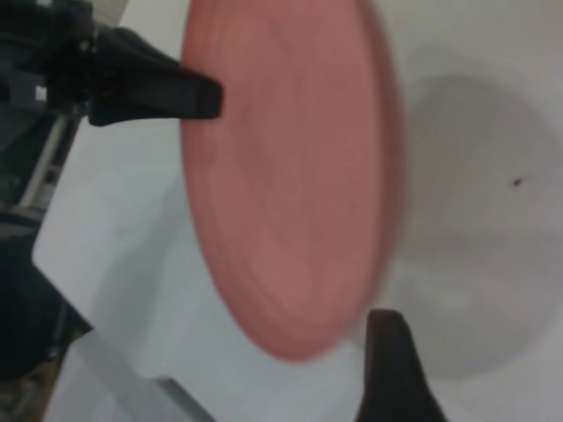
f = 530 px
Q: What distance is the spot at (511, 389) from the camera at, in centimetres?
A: ~27.3 centimetres
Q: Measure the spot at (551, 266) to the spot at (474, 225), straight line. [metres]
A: ~0.049 metres
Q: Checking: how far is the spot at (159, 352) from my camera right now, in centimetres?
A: ~50.0 centimetres
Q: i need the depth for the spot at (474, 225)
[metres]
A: ~0.313 metres
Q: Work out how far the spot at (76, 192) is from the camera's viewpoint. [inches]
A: ~29.2 inches
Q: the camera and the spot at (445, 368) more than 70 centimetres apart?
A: No
